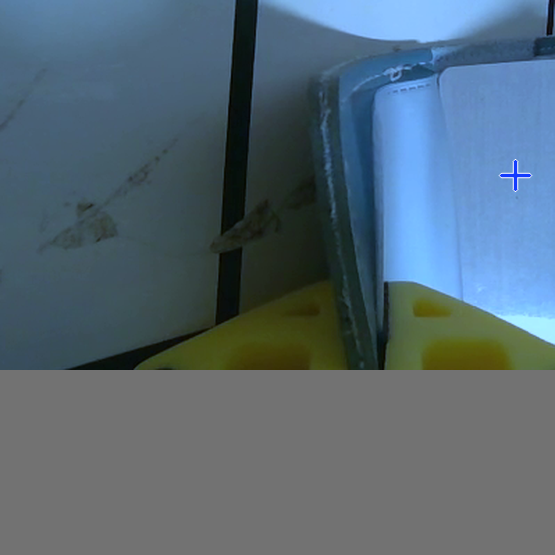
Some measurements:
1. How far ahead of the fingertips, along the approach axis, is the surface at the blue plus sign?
32 millimeters
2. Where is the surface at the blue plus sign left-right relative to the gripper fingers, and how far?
32 millimeters to the right
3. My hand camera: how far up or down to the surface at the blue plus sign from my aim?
6 millimeters up
